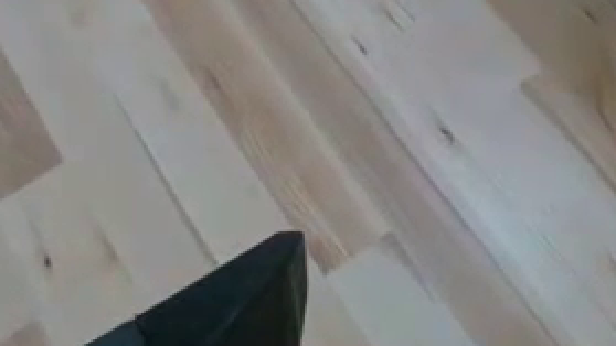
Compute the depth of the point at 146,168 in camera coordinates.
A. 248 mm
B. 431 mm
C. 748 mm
B. 431 mm
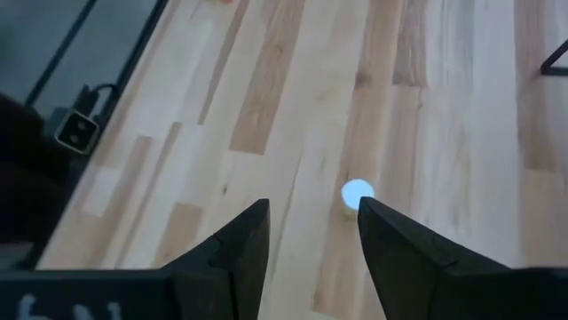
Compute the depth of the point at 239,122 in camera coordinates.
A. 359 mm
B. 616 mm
A. 359 mm
